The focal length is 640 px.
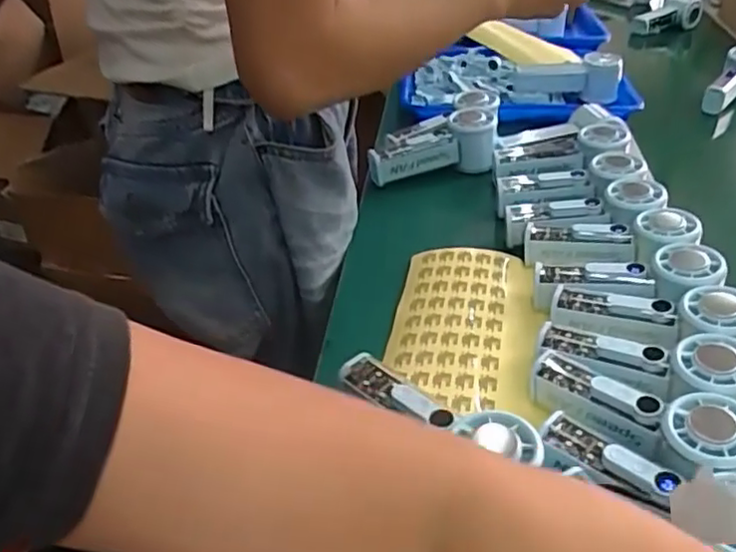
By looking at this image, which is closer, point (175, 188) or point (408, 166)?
point (175, 188)

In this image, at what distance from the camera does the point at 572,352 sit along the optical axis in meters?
0.448

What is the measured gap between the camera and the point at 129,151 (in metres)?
0.597

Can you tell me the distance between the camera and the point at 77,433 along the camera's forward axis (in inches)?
7.69

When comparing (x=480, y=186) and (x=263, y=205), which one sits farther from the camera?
(x=480, y=186)

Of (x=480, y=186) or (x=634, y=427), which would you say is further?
(x=480, y=186)

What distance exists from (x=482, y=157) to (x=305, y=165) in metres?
0.256

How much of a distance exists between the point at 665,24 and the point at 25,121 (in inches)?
56.98

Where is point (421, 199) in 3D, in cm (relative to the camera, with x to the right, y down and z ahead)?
(6.0, -8.1, 68.8)

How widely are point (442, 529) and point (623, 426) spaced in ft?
0.798

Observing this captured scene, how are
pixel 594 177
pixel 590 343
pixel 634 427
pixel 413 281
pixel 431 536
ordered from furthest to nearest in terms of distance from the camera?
pixel 594 177 → pixel 413 281 → pixel 590 343 → pixel 634 427 → pixel 431 536

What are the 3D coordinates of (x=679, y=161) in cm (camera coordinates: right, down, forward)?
(76.0, -28.1, 147.6)

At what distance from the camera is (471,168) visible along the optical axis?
738 millimetres

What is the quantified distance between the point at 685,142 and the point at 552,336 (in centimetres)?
119.6

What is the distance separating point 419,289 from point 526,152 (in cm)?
26.2

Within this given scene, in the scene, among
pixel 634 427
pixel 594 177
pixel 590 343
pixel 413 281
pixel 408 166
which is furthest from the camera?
pixel 408 166

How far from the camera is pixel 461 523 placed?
7.90 inches

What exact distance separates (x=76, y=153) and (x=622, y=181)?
4.524 feet

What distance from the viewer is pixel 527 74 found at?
0.906 meters

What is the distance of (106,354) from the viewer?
0.683 ft

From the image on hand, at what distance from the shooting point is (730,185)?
150.7 cm

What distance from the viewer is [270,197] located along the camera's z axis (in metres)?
0.570

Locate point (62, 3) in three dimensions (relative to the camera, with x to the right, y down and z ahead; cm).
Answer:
(-62.7, -56.9, 149.5)
